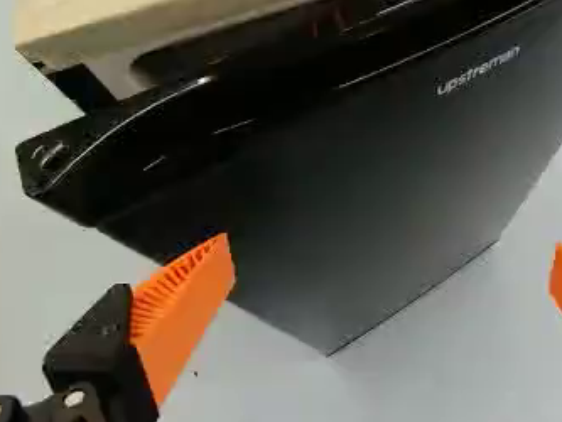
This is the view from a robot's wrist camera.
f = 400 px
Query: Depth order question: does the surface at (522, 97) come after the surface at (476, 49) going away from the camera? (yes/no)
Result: Yes.
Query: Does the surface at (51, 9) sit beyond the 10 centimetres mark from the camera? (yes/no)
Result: Yes.
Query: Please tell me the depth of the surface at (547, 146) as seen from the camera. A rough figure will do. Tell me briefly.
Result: I'd estimate 48 centimetres.
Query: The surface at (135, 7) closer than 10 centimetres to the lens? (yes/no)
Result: No.
